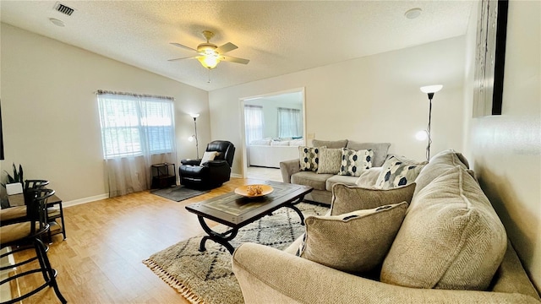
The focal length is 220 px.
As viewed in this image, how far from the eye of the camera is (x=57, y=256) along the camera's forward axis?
224 cm

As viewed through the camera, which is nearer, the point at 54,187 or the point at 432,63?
the point at 432,63

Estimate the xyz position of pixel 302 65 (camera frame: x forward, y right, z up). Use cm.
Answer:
(409, 59, 160)

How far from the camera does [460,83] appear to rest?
2990 millimetres

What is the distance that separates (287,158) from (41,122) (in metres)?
5.06

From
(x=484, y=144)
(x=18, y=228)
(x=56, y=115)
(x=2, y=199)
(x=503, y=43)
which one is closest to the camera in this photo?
(x=503, y=43)

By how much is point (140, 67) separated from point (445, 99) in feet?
17.9

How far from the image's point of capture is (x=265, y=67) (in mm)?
4246

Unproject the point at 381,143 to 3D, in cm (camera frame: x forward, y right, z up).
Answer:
(341, 171, 12)

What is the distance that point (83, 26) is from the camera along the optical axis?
319cm

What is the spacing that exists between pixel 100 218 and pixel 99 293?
193 cm

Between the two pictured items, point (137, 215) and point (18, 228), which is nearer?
point (18, 228)

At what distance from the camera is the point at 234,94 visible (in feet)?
18.0

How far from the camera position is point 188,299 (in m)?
1.61

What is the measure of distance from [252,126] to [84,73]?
4.81 m

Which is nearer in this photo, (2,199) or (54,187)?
(2,199)

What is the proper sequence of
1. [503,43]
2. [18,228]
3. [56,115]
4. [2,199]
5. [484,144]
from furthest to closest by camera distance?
[56,115] → [2,199] → [18,228] → [484,144] → [503,43]

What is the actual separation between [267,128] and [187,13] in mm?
6137

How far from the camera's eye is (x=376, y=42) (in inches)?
123

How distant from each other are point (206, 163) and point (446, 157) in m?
4.01

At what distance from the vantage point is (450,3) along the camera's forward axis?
225cm

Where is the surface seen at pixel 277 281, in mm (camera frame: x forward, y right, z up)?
(789, 26, -463)

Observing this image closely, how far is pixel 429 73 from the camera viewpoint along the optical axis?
316 centimetres
